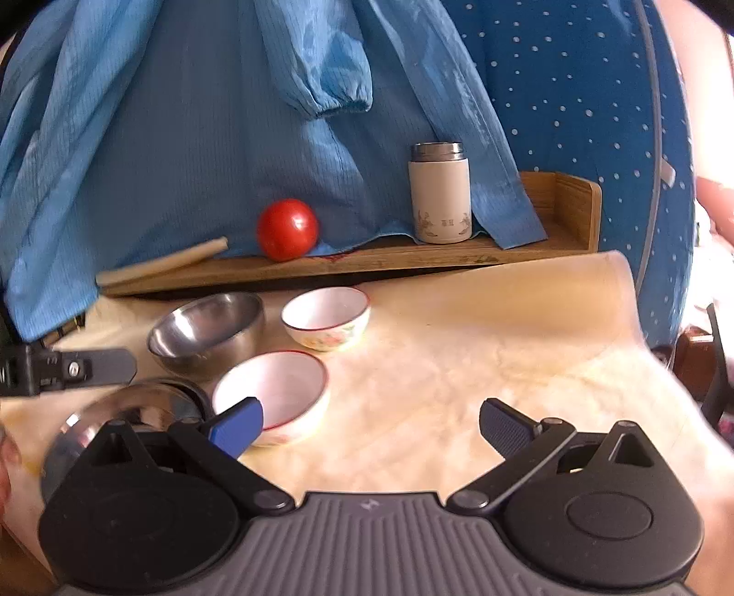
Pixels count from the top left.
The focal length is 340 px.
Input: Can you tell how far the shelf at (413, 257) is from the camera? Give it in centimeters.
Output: 34 centimeters
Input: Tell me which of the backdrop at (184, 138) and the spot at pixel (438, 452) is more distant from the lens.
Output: the backdrop at (184, 138)
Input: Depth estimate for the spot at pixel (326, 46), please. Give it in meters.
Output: 0.26 meters
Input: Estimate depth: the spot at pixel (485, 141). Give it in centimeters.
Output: 33 centimeters
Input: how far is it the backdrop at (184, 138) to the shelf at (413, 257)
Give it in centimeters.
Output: 35 centimeters
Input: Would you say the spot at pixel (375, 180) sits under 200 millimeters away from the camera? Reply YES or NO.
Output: NO
